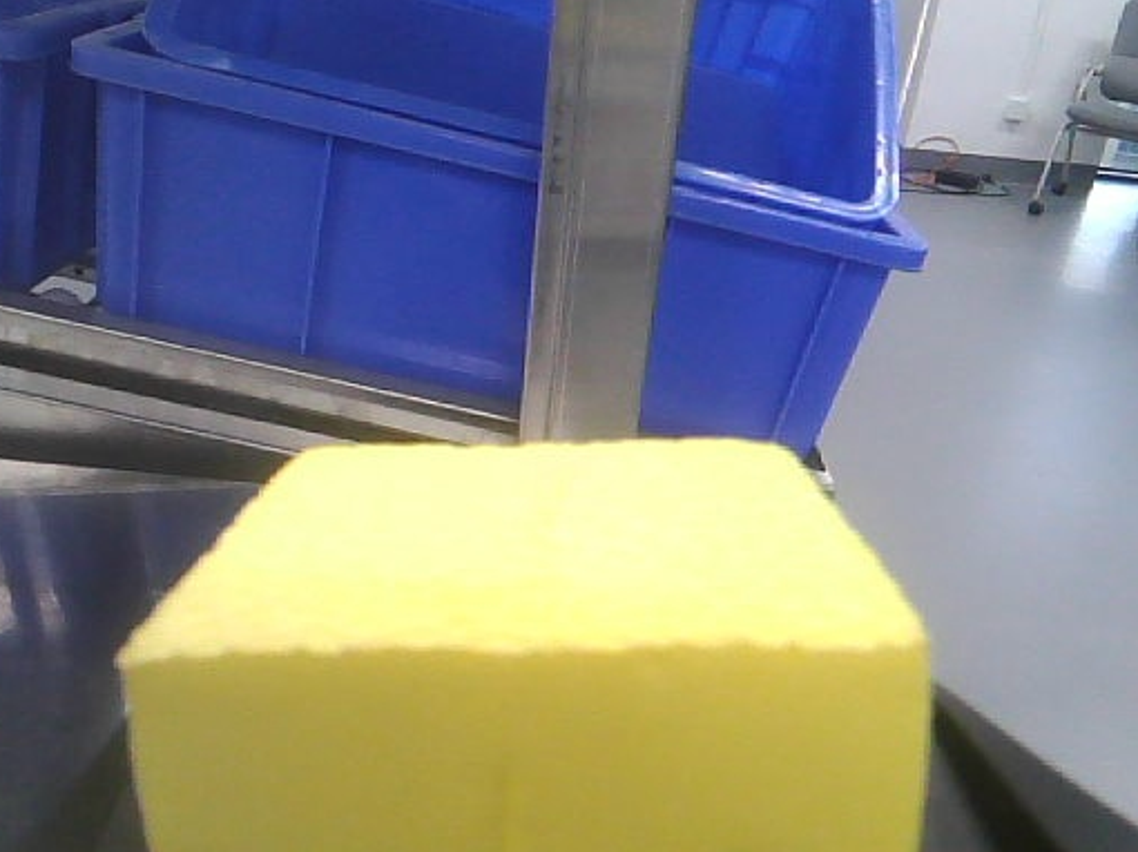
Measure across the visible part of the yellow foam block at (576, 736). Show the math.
True span ≈ 5.4 cm
Edges: (130, 736), (929, 736)
Span in pixels = 929 - 130 = 799 px
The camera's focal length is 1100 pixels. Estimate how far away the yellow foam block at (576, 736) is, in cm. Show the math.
Depth = focal length × true span / span in pixels = 1100 × 5.4 / 799 = 7.4 cm
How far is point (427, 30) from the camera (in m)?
0.87
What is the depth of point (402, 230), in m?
0.62
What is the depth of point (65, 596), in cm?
49.3
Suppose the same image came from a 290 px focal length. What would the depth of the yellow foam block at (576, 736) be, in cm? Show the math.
Depth = focal length × true span / span in pixels = 290 × 5.4 / 799 = 2.0 cm
